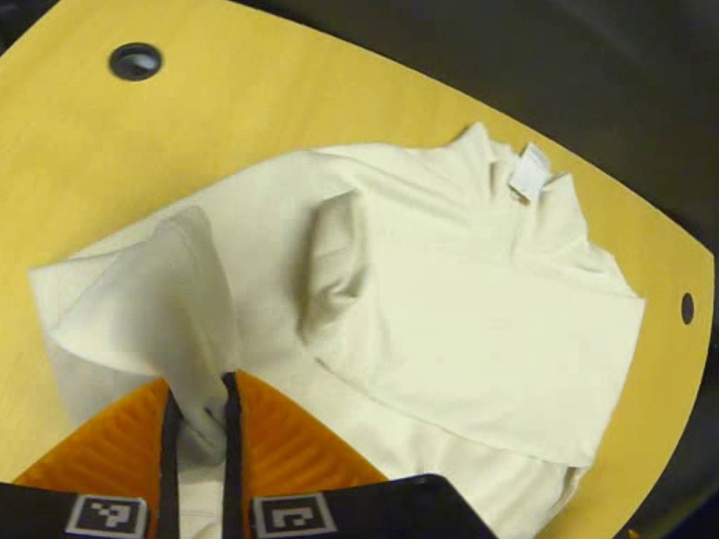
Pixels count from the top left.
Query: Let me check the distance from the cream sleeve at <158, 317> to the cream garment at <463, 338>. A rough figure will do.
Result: 0.28m
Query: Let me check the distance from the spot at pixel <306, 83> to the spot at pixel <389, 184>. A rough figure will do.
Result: 0.15m
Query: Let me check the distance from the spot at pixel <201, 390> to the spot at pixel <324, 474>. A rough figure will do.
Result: 0.06m
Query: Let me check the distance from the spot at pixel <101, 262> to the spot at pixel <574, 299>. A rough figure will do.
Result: 0.44m
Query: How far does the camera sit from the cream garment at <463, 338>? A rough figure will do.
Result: 0.37m
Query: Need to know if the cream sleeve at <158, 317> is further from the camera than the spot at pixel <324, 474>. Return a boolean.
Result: true
